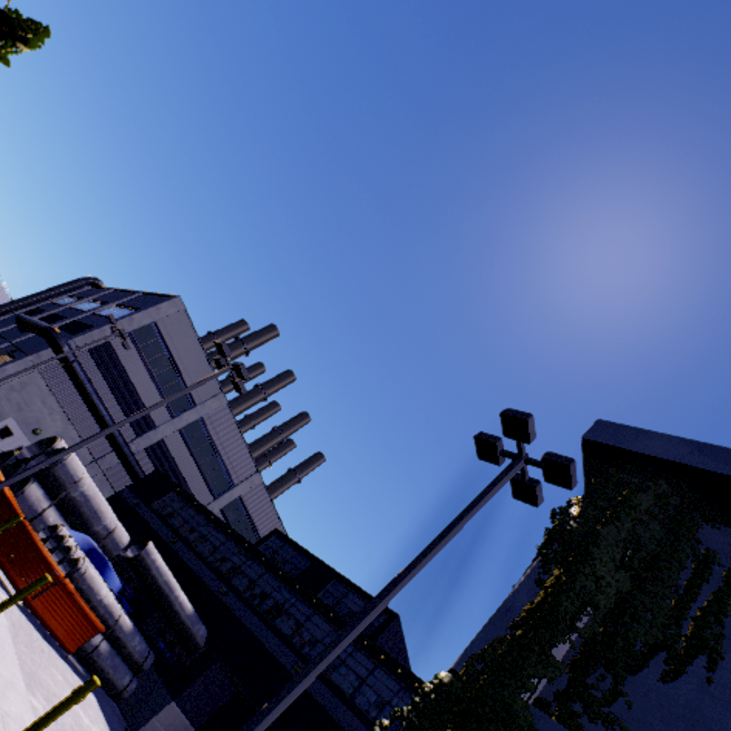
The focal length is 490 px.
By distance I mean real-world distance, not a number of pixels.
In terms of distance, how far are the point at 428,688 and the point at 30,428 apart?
33.8m

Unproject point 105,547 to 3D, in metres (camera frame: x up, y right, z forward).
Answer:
(-8.85, -12.40, 23.87)

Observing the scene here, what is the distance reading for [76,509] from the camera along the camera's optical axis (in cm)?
2286

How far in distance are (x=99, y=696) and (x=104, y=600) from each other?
309 centimetres

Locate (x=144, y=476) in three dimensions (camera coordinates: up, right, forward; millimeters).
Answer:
(-7740, -14997, 34164)

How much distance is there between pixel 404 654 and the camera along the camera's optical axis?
896 inches

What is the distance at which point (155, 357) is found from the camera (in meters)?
36.7

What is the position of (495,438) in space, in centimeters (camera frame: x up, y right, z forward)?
(-171, 302, 1117)

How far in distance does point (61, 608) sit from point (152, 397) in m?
22.5

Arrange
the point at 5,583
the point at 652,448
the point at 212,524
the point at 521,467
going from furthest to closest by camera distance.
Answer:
the point at 212,524 → the point at 5,583 → the point at 521,467 → the point at 652,448

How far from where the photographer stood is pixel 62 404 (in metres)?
33.1

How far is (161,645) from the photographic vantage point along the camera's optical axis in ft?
67.8

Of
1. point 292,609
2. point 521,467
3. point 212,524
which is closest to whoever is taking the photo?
point 521,467

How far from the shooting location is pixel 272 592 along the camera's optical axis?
71.1 feet

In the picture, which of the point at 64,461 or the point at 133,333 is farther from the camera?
the point at 133,333

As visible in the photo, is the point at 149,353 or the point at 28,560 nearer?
the point at 28,560

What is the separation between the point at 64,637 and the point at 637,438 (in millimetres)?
17779

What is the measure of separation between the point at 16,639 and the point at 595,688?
13162 millimetres

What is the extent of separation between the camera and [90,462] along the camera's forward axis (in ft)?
113

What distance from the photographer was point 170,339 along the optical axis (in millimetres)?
37076

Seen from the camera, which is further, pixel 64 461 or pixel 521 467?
pixel 64 461

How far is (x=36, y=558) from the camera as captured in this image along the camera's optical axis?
15551 millimetres

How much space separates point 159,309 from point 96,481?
1274cm
